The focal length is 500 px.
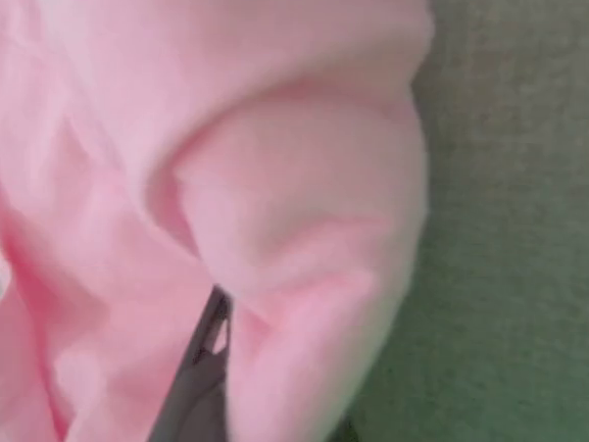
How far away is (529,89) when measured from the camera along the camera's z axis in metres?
0.087

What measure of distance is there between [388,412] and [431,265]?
0.114 feet

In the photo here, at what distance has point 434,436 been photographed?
103mm

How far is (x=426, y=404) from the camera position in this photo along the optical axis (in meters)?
0.104

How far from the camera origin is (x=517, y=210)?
90mm

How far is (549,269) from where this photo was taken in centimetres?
8.7

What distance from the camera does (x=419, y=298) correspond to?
103 millimetres

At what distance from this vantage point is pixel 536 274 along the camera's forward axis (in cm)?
8.8

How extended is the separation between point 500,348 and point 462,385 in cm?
1.1

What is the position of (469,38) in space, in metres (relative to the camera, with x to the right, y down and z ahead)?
(0.031, -0.033, 0.093)

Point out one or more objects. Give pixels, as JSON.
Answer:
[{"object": "garment", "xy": [176, 114]}]

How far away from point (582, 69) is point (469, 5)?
2.3cm

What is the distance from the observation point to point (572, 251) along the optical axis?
8.5cm

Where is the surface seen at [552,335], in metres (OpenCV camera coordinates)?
(0.043, 0.019, 0.087)
